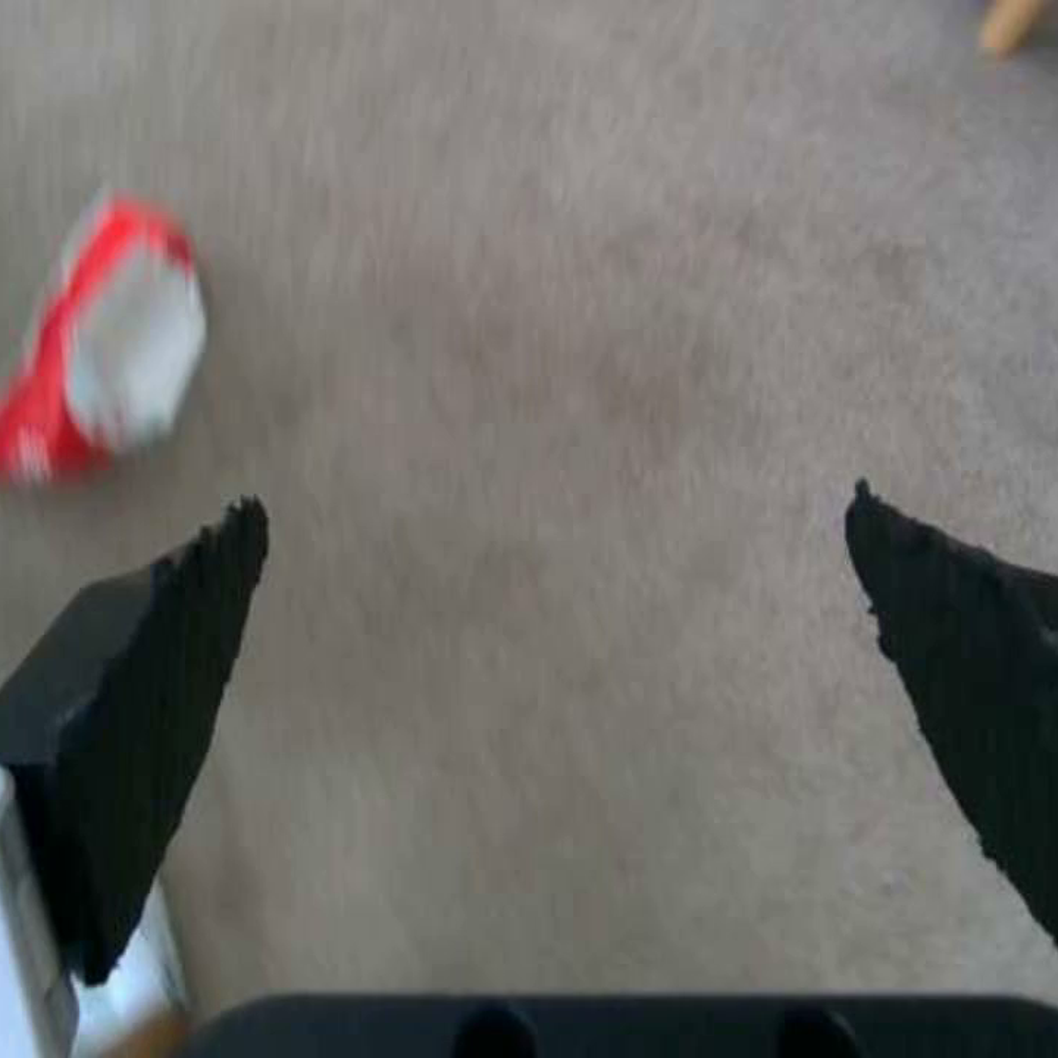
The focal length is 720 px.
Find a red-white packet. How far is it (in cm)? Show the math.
Location: (91, 347)
Endpoints: (34, 327), (184, 396)
Apparent size = √((184 − 34)² + (396 − 327)²) = 165 px
Real size ≈ 10.4 cm
Distance = focal length × real size / apparent size = 720 × 10.4 / 165 = 45.4 cm
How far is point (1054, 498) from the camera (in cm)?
51.3
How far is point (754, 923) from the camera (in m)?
0.405
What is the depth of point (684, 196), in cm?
57.1
